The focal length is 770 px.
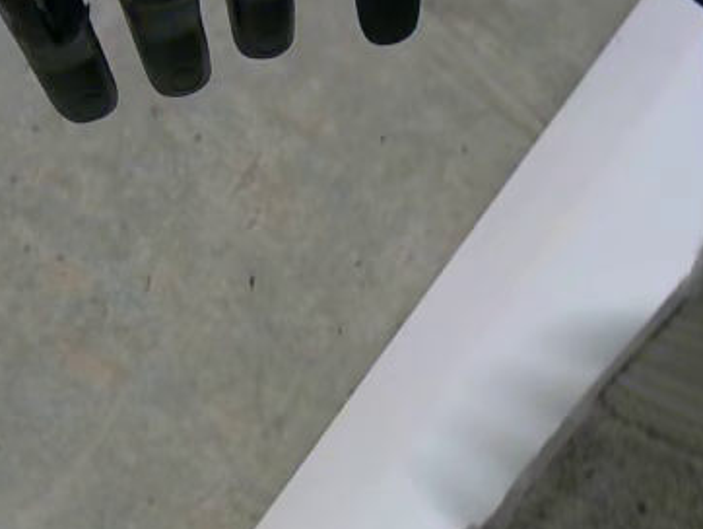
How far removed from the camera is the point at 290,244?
1.702 feet

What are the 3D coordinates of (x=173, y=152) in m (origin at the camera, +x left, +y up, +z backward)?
(0.113, 0.071, -0.506)

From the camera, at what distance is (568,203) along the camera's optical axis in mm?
389

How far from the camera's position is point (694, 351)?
20.6 cm

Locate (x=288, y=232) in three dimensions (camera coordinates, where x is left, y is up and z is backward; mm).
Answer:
(41, 21, -518)

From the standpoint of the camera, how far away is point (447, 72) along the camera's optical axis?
1.758 ft

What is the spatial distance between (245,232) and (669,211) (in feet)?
0.99

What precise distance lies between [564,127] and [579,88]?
51 millimetres

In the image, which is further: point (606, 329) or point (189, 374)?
point (189, 374)

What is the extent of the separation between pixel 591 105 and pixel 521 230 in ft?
0.35

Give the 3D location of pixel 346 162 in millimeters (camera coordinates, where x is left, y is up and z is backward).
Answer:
(2, 68, -525)

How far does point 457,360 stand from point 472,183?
0.20m

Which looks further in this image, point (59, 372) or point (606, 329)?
point (59, 372)

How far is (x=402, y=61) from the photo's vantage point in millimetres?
531

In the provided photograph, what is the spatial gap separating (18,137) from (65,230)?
0.06 m

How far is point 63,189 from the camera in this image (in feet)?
1.63

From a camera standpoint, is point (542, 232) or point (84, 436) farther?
point (84, 436)

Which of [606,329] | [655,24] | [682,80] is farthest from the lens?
[655,24]

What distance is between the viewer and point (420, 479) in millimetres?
316

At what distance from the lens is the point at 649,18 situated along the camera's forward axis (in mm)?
496

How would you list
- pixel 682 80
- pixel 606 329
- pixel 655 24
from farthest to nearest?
pixel 655 24, pixel 682 80, pixel 606 329

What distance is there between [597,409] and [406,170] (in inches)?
12.68

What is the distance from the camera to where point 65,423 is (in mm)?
497
